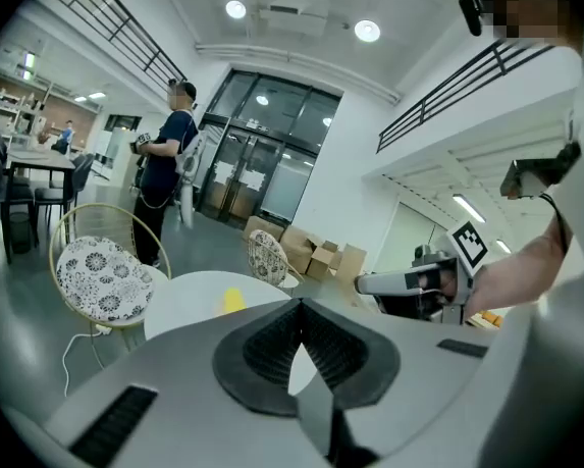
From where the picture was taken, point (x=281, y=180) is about 386 cm away.
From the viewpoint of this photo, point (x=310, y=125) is 361 cm away.
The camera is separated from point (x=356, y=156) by 351 cm.
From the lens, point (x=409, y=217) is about 390 cm away.
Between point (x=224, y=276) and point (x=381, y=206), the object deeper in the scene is point (x=381, y=206).
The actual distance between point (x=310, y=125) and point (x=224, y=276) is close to 440 cm.
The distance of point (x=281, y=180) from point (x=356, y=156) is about 204 cm.
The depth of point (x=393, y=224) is 392 cm.
